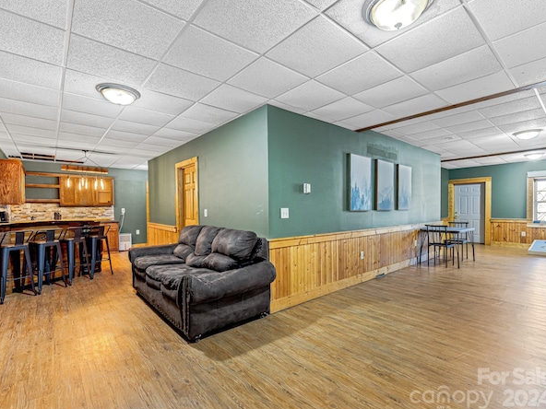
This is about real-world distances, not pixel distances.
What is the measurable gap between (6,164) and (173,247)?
14.2 feet

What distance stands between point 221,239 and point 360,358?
6.41 feet

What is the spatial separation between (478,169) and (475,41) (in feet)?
28.2

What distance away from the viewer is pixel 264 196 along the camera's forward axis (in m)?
3.57

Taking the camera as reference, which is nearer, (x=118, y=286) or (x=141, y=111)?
(x=141, y=111)

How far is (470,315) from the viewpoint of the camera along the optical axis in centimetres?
325

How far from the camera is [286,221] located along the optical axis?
370 centimetres

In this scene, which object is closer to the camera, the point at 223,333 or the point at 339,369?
the point at 339,369

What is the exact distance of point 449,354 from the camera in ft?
7.98

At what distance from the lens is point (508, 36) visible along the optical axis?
2.12m

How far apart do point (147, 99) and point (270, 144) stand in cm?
155

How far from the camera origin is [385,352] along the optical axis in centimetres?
250

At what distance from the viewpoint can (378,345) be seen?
2617 mm

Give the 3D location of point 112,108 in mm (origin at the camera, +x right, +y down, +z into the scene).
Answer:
(-2073, -1244, 3681)

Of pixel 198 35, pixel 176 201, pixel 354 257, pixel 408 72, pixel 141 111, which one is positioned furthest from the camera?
pixel 176 201

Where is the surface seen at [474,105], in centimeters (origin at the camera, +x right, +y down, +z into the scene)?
(261, -129, 362)

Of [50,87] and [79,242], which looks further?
[79,242]

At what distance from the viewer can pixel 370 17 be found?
1883 millimetres

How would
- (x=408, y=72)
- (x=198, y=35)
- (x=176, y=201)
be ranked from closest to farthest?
(x=198, y=35) < (x=408, y=72) < (x=176, y=201)

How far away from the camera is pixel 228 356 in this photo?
2509 millimetres

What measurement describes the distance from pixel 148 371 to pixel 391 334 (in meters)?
2.23

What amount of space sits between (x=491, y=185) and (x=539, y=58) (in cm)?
793

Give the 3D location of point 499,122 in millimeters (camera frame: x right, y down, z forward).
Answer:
(3514, -1267, 4331)
